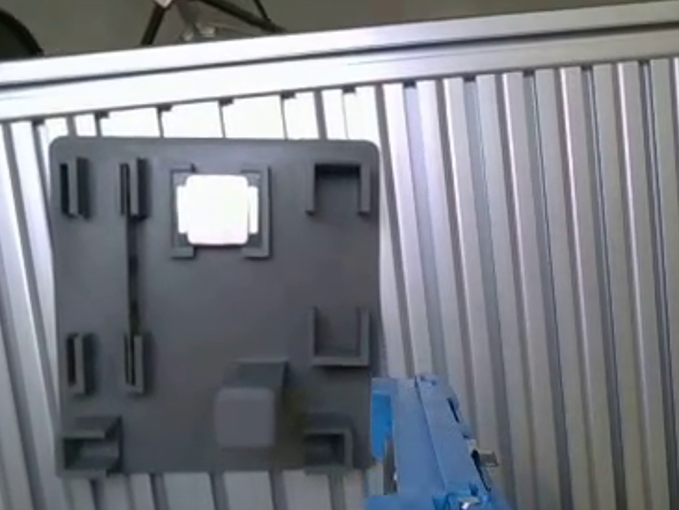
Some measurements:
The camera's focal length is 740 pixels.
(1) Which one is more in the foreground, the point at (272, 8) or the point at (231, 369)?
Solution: The point at (231, 369).
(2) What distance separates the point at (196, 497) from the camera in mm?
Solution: About 479 millimeters.
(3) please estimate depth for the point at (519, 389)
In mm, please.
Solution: About 497 millimeters.
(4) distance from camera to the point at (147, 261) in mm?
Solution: About 475 millimeters.
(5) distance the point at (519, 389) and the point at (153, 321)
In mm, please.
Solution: About 249 millimeters.
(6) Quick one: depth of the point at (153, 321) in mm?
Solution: About 475 millimeters.
